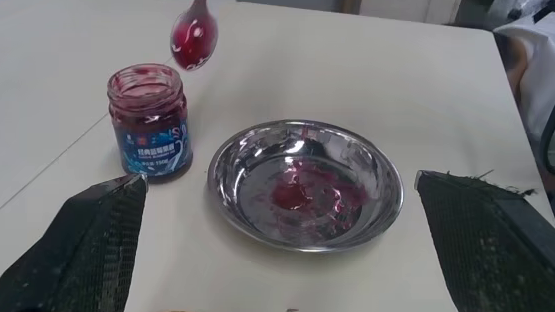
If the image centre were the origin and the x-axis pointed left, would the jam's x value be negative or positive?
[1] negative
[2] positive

[2] positive

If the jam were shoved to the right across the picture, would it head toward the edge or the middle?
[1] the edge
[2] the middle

[2] the middle

